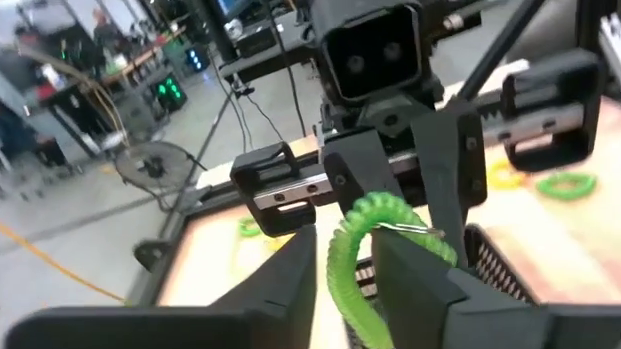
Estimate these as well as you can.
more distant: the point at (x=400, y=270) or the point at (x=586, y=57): point at (x=586, y=57)
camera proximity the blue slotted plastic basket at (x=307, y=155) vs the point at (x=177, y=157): Not in frame
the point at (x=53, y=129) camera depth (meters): 3.8
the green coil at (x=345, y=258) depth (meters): 0.1
